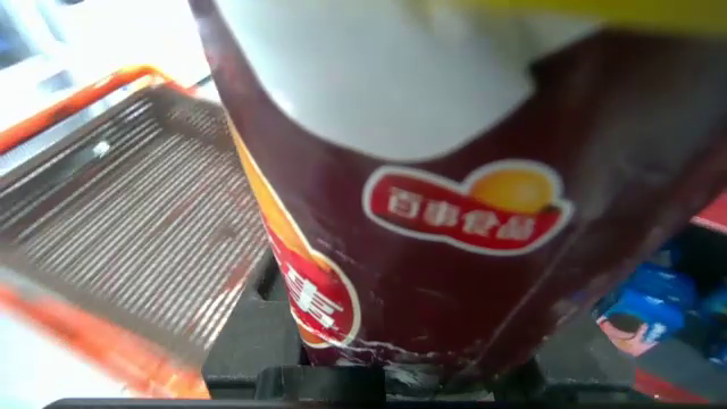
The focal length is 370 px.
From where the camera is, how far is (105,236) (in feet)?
1.753

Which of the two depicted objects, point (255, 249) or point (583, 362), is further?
point (255, 249)

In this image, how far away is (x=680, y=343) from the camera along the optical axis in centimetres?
76.5

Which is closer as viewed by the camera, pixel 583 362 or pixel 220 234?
pixel 583 362

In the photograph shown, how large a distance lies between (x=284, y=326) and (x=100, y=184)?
0.639m

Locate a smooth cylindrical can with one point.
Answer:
(456, 227)

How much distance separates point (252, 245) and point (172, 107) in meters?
0.290

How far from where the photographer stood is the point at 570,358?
0.236 ft

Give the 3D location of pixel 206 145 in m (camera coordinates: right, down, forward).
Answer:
(-0.266, -0.106, 0.641)

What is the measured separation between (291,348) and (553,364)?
0.164ft

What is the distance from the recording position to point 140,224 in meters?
0.553

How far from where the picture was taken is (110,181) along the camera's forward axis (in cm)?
58.6

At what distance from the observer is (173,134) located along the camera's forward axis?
646 millimetres

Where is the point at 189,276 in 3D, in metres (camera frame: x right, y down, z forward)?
(-0.236, 0.093, 0.513)

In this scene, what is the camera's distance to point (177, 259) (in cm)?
52.6

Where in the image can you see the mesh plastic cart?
(125, 216)

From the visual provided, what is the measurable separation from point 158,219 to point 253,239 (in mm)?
148

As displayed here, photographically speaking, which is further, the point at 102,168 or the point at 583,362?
the point at 102,168

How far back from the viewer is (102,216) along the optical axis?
55.4cm
